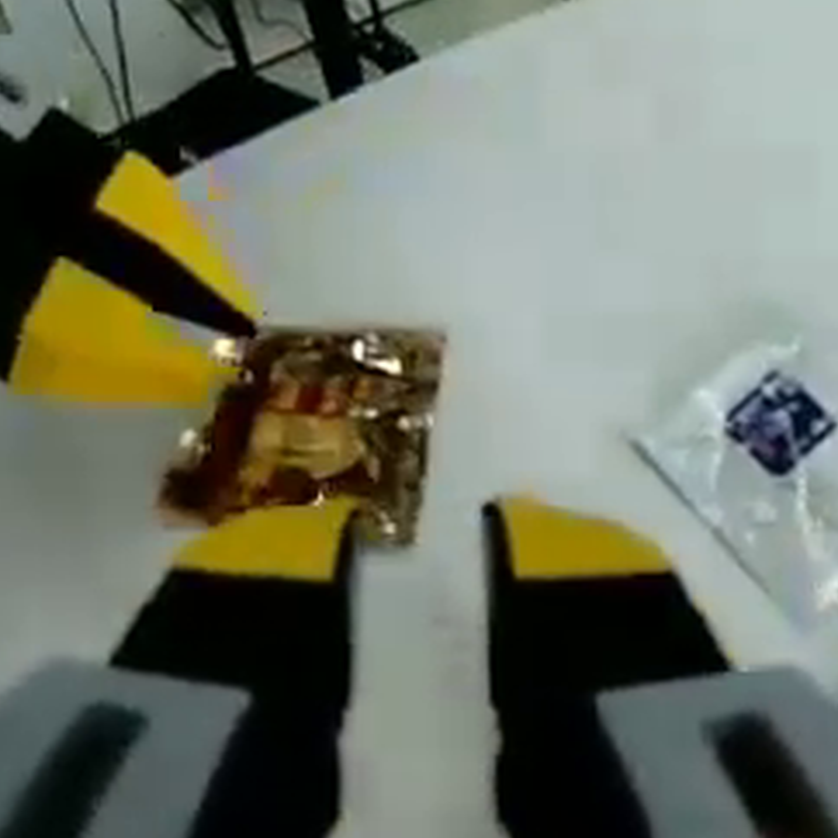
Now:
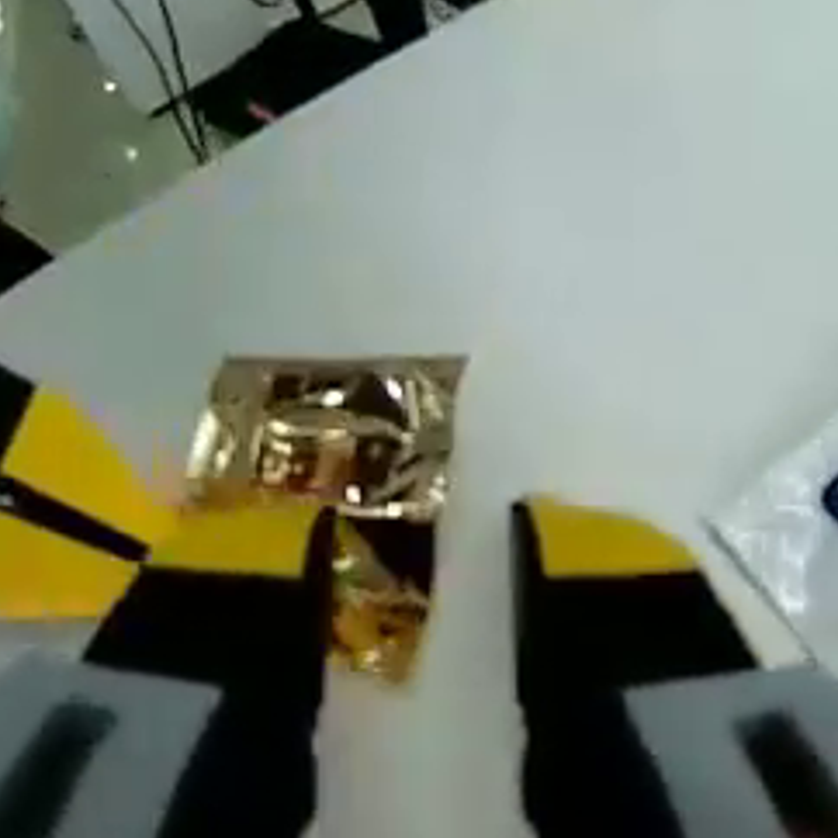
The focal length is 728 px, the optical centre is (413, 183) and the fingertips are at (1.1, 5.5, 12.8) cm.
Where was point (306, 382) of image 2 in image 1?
[299, 344]
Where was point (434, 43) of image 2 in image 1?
[410, 78]
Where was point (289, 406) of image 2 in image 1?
[295, 356]
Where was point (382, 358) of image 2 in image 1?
[375, 319]
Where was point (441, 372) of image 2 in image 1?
[422, 331]
